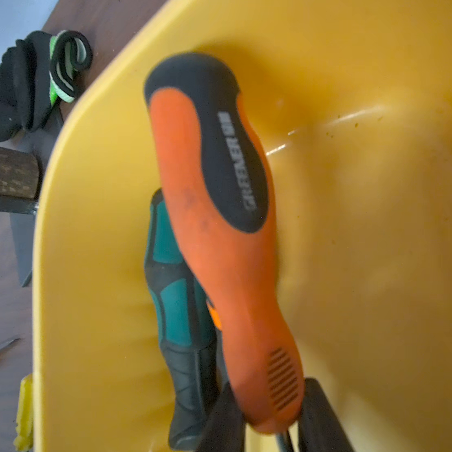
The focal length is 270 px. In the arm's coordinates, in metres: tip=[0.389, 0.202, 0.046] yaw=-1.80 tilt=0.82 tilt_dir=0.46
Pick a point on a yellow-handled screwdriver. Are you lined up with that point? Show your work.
Yellow-handled screwdriver: pixel (23, 441)
Going straight down, the gripper lands at: (296, 376)
Error right in the picture ≈ -0.265 m
Error up in the picture ≈ -0.095 m
Picture right, in the arm's axes = (cos(yaw), sin(yaw)) = (cos(-1.80), sin(-1.80)) = (-0.227, -0.974)
Picture up, in the arm's axes = (-sin(yaw), cos(yaw)) = (0.974, -0.227)
Move = error right × picture right + error up × picture up = -0.265 × (-0.227, -0.974) + (-0.095) × (0.974, -0.227) = (-0.032, 0.280) m
Goal = tip + move = (0.389, 0.202) + (-0.032, 0.280) = (0.357, 0.482) m
Distance to move = √((-0.032)² + 0.280²) = 0.282 m
Lined up (within 0.02 m)? 0.282 ≥ 0.02, so no
